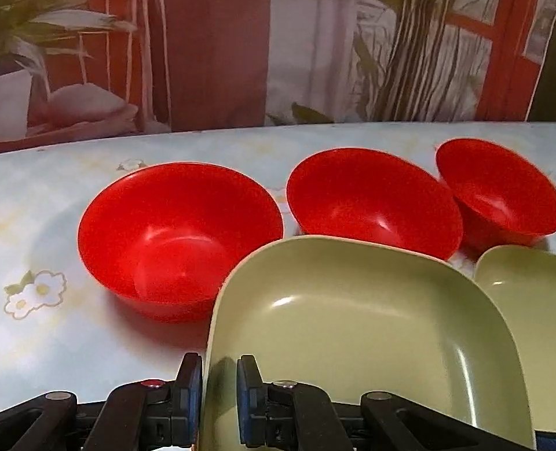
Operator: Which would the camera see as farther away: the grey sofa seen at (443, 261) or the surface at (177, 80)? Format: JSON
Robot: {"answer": null}
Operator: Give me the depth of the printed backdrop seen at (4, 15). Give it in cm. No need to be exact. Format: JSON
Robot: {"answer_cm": 33}
